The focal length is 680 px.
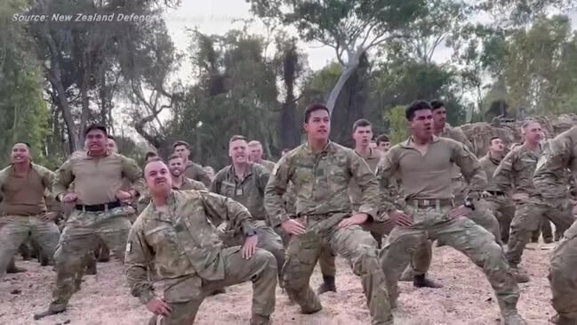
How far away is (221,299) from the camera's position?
7.50m

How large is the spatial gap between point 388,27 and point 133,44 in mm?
10354

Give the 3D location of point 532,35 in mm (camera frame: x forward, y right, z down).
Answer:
(29719, 10706, -5588)

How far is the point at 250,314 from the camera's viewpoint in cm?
671

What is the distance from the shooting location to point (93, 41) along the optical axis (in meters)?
24.6

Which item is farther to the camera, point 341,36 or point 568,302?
point 341,36

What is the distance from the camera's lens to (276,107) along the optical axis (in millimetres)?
29969

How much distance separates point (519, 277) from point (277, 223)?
324 centimetres

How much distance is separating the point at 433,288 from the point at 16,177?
5.26m

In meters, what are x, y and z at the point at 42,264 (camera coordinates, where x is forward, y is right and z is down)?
(10.54, -3.84, 1.59)

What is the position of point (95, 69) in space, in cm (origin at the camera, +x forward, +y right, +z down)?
(2516, -718, -347)

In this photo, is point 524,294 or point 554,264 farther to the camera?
point 524,294

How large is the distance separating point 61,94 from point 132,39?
10.7 ft

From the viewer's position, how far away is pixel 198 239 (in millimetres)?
5570

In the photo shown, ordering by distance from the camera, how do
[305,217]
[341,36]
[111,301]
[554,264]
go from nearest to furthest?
[554,264], [305,217], [111,301], [341,36]

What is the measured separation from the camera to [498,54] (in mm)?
31797

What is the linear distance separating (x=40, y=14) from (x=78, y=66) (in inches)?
89.4

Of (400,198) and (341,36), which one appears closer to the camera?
(400,198)

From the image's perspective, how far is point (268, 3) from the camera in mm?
28484

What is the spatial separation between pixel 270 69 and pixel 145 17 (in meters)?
6.78

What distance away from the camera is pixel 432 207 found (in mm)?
6230

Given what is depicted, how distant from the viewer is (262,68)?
2978cm

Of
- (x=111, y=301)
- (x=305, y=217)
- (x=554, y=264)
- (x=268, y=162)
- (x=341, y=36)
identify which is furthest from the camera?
(x=341, y=36)
